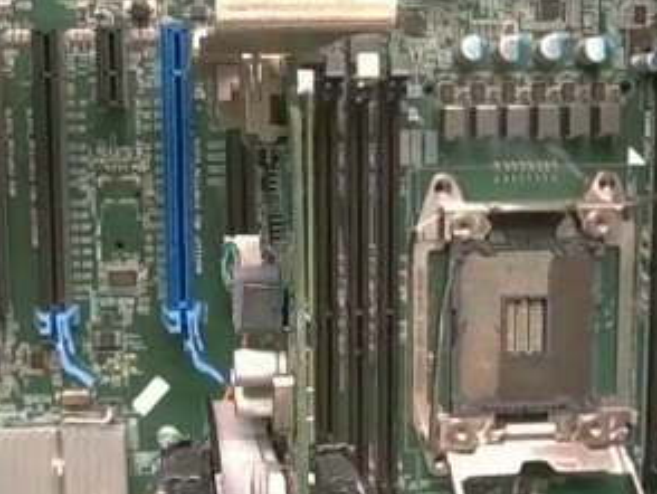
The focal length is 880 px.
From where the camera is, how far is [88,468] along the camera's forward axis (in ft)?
0.931

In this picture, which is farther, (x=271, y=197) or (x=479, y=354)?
(x=479, y=354)

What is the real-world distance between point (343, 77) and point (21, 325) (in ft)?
0.429

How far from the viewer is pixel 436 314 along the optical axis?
30.3cm

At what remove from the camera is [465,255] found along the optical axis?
0.987 feet

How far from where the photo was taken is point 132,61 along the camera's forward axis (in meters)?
0.277

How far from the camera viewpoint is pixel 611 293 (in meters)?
0.314

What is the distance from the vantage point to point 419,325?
0.302 meters

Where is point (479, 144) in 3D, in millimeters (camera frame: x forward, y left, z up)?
(300, -49, 34)

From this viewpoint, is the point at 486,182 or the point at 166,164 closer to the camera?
the point at 166,164

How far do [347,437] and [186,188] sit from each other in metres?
0.099

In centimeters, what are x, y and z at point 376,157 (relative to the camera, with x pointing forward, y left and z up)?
(29.2, -1.5, 2.9)

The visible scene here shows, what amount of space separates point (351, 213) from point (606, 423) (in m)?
0.113

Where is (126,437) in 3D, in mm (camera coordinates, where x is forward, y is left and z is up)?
(288, 67, -63)

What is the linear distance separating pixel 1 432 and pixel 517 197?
0.614 ft

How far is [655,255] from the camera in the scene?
313 millimetres

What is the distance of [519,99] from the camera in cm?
30.0

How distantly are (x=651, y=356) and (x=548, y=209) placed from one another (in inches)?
2.54

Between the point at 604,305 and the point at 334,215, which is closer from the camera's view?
the point at 334,215

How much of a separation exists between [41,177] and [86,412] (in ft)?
0.260

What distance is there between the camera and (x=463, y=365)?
0.305 m
